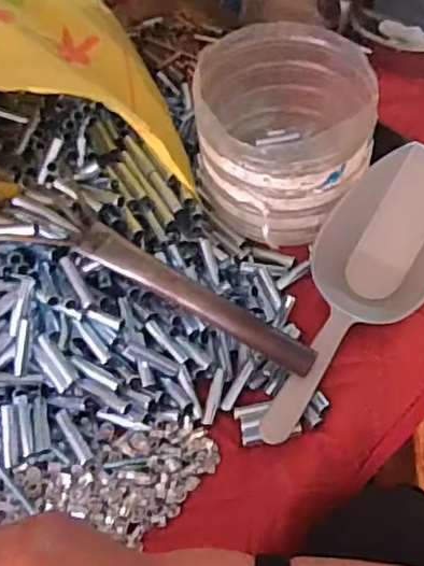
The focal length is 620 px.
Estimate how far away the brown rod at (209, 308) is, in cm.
50.8
